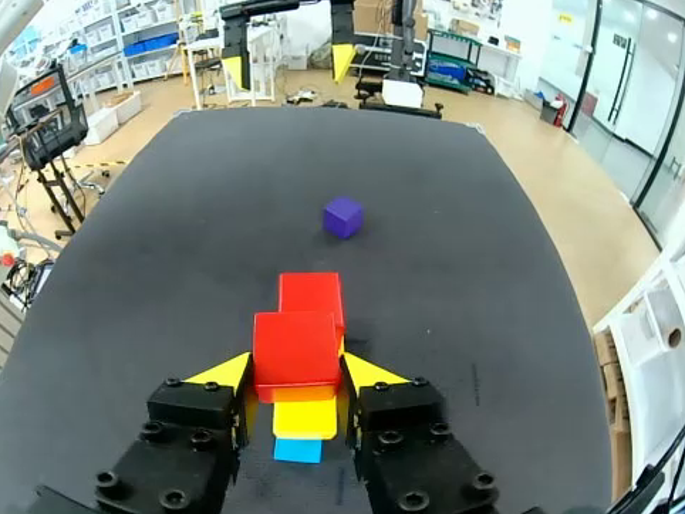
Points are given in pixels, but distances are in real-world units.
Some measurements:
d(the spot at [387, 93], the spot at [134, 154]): 80.5 inches
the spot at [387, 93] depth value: 82.5 inches
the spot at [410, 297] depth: 11.2 inches
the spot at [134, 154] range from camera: 71.4 inches
